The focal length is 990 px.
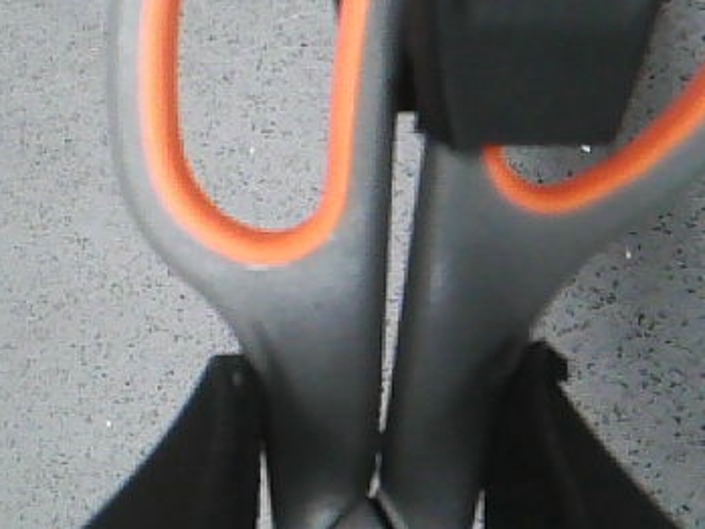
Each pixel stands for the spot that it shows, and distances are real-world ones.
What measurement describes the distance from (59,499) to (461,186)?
38.9cm

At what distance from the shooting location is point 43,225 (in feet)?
1.54

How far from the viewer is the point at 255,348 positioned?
0.11m

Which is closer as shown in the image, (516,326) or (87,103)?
(516,326)

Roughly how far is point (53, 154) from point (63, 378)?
0.337ft

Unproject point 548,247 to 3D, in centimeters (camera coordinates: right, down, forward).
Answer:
(2.1, -0.2, 10.6)

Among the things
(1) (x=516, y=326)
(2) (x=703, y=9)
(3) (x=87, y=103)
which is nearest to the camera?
(1) (x=516, y=326)

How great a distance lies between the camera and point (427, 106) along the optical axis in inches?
3.77

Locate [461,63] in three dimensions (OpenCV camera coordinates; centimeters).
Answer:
(1.0, -1.8, 8.8)

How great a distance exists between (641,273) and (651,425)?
4.8 cm

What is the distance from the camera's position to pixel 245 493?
9.5 centimetres

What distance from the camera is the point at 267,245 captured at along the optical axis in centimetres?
10.7

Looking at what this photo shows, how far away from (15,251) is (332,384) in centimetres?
39.9

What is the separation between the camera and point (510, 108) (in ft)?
0.30

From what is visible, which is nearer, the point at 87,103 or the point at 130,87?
the point at 130,87

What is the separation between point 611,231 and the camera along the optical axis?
10.7 cm

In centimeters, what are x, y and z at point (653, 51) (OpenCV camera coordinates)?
(10.2, -7.2, 32.9)

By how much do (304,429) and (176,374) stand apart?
12.66 inches

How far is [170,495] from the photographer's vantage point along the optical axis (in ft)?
0.28

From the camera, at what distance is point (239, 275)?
0.349 feet

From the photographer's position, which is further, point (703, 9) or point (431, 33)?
point (703, 9)

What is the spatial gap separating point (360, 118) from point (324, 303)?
0.02 metres

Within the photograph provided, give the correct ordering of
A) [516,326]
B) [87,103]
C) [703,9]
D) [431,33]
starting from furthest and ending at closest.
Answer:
[87,103] → [703,9] → [516,326] → [431,33]
